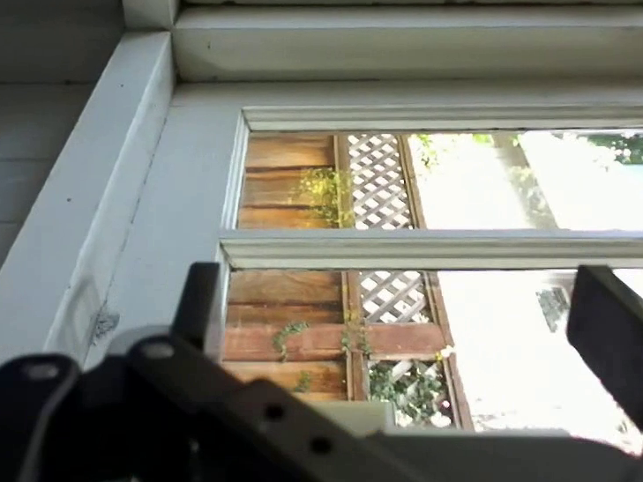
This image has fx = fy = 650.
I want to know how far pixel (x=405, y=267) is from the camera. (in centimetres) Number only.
46.1
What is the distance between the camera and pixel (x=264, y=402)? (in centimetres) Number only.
9.4
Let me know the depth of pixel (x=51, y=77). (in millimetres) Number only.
610
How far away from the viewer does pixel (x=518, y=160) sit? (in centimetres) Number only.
57.4
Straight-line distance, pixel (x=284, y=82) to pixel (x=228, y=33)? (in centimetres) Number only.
7.2
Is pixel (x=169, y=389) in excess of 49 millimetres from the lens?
yep
